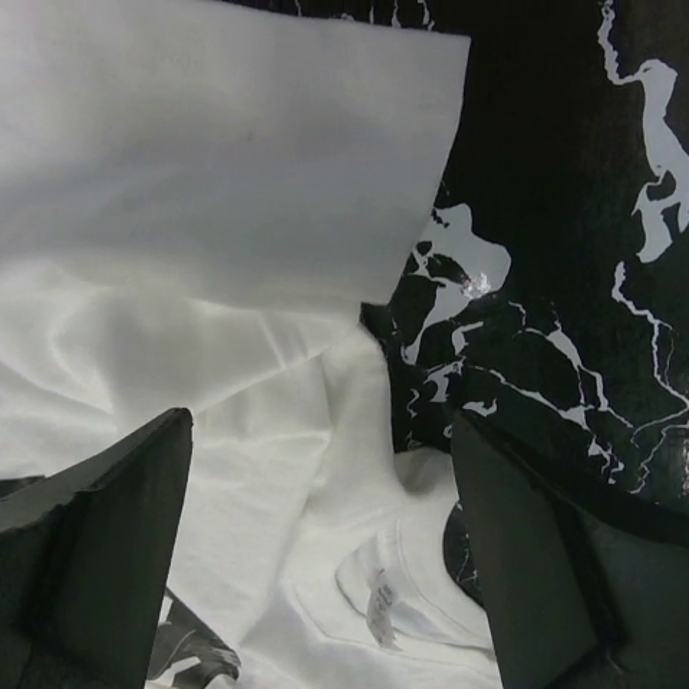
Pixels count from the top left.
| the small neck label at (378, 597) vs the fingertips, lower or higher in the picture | lower |
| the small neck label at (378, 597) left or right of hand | right |
